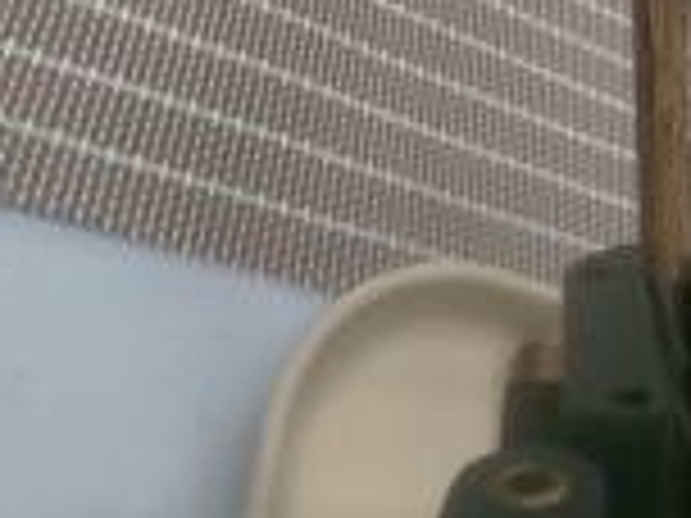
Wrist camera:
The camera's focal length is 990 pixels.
Need depth of point (343, 88) from the camera. 18.4 cm
Determine whether point (520, 120) is positioned at a distance of less than 10 cm from the camera. No
Estimate the camera's range to point (15, 224). 15.2 cm
What's the distance from my viewpoint to point (543, 234)? 18.8 cm
Quick check: how far is point (15, 224) from point (520, 120)? 9.5 cm
Could you check which is nearer to the camera, point (284, 402) or point (170, 74)? Point (284, 402)
